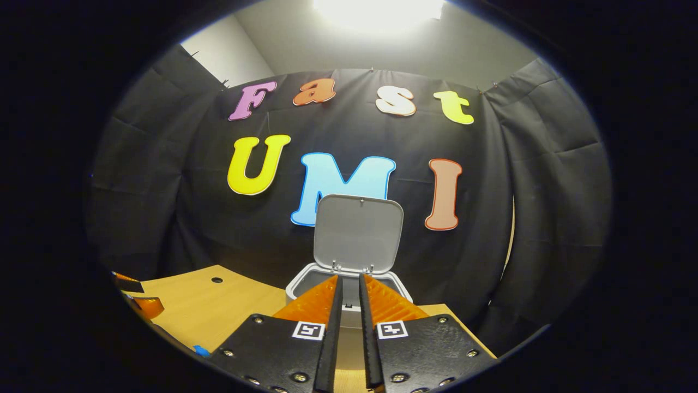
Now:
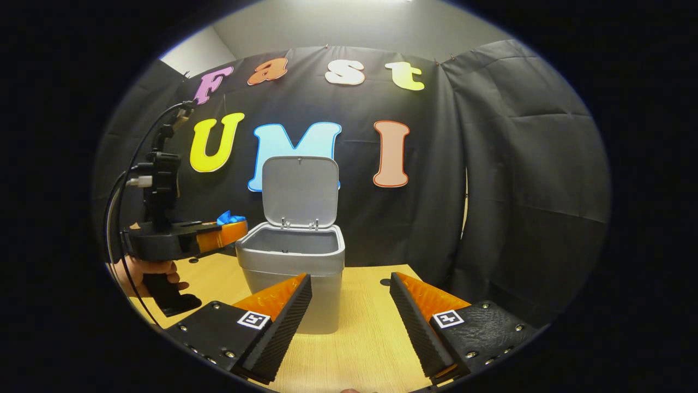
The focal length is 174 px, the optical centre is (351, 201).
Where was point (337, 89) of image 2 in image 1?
[389, 120]
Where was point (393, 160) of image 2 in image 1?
[446, 202]
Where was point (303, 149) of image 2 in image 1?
[355, 185]
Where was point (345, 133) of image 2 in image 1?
[399, 170]
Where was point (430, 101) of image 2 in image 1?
[479, 136]
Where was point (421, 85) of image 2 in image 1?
[470, 118]
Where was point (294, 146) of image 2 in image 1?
[345, 180]
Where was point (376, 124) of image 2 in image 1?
[431, 163]
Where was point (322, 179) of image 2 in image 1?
[384, 224]
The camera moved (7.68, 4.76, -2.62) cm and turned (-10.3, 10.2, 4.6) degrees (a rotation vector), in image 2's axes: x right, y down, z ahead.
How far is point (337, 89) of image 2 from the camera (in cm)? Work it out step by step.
Same point in image 1: (389, 120)
Lens distortion: too large to triangulate
Depth ≈ 60.8 cm
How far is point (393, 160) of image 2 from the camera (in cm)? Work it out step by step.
Same point in image 1: (446, 202)
Lens distortion: too large to triangulate
Depth ≈ 65.9 cm
